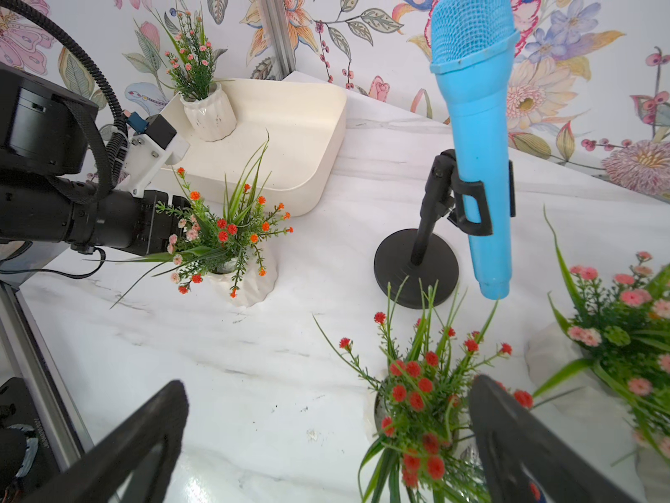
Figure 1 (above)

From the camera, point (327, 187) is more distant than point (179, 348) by 4.6 inches.
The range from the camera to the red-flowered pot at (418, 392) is 7.4 inches.
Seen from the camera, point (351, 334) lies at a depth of 14.6 inches.
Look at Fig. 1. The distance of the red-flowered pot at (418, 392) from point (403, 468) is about 1.6 inches.
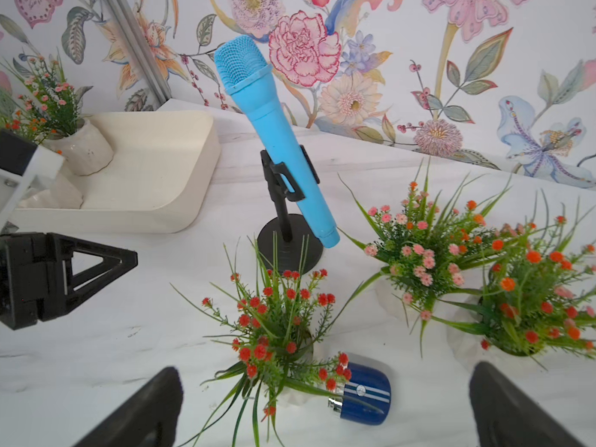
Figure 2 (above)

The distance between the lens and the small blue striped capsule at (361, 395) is 12.7 inches.
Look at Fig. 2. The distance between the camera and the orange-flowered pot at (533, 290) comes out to 9.3 inches.
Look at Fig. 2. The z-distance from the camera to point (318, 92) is 24.0 inches.
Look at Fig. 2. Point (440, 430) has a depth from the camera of 12.5 inches.
